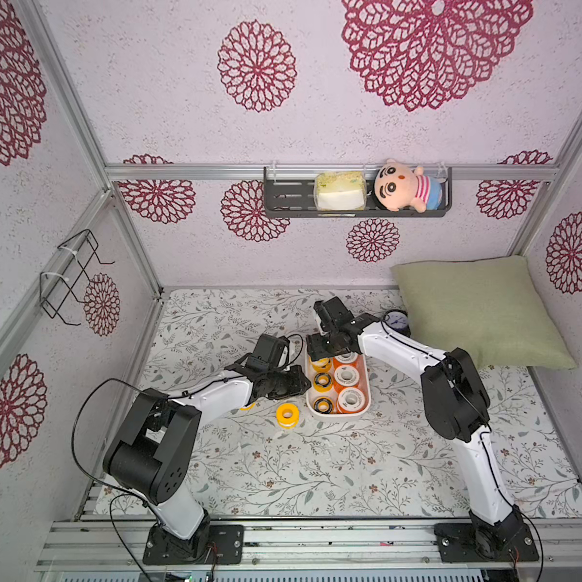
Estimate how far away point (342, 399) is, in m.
0.92
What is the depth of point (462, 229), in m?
1.12
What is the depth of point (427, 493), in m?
0.82
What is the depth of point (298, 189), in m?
0.93
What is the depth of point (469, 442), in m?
0.60
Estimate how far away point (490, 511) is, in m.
0.64
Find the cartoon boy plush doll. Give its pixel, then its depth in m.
(396, 186), 0.860 m
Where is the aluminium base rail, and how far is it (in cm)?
(568, 539), 77.5 cm
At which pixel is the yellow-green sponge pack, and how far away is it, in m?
(334, 191), 0.924 m
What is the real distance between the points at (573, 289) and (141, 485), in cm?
106.3
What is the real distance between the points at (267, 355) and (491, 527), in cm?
52.1
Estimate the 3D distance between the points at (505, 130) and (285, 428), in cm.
92.6
